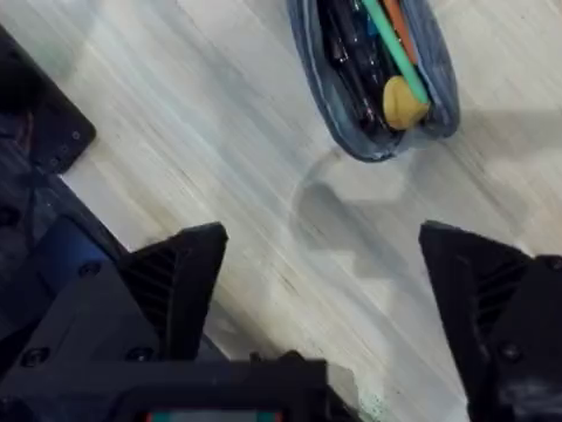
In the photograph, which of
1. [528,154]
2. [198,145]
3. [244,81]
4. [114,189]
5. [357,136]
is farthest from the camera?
[114,189]

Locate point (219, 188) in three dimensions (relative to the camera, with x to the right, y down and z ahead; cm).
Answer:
(-6.0, -2.3, 43.3)

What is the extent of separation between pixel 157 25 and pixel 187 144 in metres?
0.113

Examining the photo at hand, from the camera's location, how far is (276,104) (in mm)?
398

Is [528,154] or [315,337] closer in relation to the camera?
[528,154]

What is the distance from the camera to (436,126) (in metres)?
0.329

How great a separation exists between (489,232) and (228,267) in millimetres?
257

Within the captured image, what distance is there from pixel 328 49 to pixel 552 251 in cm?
26.2

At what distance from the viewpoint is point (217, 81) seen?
0.408m

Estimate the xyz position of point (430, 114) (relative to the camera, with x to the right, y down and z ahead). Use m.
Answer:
(0.122, -0.079, 0.340)

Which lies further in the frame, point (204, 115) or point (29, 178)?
point (29, 178)

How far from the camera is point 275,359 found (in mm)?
462

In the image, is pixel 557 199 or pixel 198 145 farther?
pixel 198 145

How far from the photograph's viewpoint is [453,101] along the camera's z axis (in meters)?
0.284

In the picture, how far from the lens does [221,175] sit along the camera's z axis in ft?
1.408

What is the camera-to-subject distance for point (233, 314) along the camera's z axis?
0.463m

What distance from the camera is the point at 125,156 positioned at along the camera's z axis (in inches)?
17.80

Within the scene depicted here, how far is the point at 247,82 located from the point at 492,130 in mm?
223

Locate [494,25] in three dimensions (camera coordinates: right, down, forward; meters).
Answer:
(0.174, -0.152, 0.333)

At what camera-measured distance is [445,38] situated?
0.346 meters

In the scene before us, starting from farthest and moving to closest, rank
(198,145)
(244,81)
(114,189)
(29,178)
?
1. (29,178)
2. (114,189)
3. (198,145)
4. (244,81)

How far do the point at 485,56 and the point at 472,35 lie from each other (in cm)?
2.0

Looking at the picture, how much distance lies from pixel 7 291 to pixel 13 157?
518 mm
